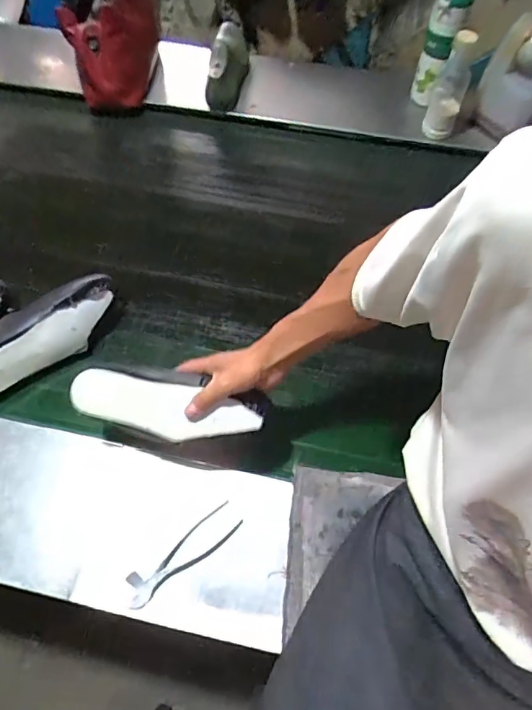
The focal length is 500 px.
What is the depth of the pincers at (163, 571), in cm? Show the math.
Edge pixels: (129, 606), (242, 519)
Actual size ≈ 19.9 cm
Size in pixels = √((242 - 129)² + (606 - 519)²) = 143 px
Depth = focal length × actual size / size in pixels = 500 × 19.9 / 143 = 69.6 cm
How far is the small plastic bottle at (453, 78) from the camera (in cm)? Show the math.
Edge pixels: (470, 30), (432, 140)
Actual size ≈ 24.4 cm
Size in pixels = √((470 - 432)² + (140 - 30)²) = 116 px
Depth = focal length × actual size / size in pixels = 500 × 24.4 / 116 = 105.2 cm
